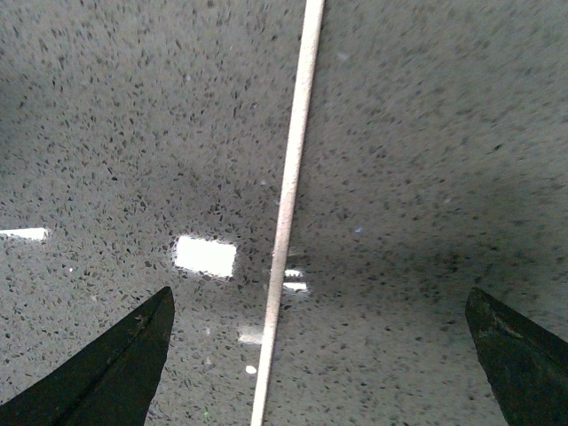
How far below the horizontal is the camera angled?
81°
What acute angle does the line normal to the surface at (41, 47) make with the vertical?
0°
